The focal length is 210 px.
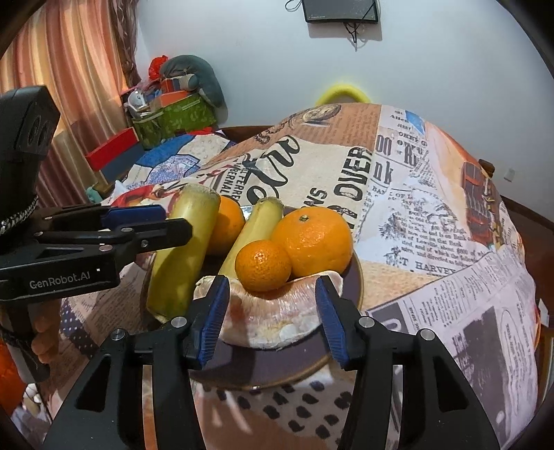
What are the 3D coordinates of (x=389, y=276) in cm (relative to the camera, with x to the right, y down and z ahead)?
(10.2, 4.1, 16.3)

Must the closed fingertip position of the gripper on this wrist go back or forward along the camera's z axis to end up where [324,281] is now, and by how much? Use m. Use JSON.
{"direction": "back", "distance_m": 0.019}

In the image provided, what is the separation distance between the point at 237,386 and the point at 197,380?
2.7cm

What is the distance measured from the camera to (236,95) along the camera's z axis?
4.335 feet

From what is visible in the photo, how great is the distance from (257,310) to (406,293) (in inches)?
4.77

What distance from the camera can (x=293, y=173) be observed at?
1.029ft

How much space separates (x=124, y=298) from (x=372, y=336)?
0.23 metres

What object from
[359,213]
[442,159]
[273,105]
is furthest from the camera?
[273,105]

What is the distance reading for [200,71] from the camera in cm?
113.0

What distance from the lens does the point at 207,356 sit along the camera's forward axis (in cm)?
6.9

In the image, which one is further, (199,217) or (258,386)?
(199,217)

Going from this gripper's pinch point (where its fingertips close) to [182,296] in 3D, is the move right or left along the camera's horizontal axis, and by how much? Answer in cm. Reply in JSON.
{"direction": "left", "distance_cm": 6.3}

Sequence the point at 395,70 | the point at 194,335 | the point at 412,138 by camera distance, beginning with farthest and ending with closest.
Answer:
the point at 395,70 > the point at 412,138 > the point at 194,335

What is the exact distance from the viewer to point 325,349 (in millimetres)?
119

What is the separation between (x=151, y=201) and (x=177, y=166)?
56.0 centimetres

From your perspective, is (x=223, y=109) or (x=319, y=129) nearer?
(x=319, y=129)

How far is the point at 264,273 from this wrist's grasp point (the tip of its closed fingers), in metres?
0.01

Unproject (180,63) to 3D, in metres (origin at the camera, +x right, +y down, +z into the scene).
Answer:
(-0.641, -1.179, 1.083)

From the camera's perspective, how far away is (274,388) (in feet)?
0.39

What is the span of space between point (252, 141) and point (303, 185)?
280mm

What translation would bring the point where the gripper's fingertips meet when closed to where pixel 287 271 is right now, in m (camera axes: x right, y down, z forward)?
(0.009, -0.010, 0.006)

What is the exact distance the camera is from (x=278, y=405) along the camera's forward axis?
0.352 ft

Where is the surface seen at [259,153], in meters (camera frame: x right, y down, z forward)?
(-0.024, -0.154, 0.414)

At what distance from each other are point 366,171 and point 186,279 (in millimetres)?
276

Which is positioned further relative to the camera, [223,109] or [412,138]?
[223,109]

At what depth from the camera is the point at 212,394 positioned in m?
0.12

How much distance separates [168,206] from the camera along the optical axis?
10.76 inches
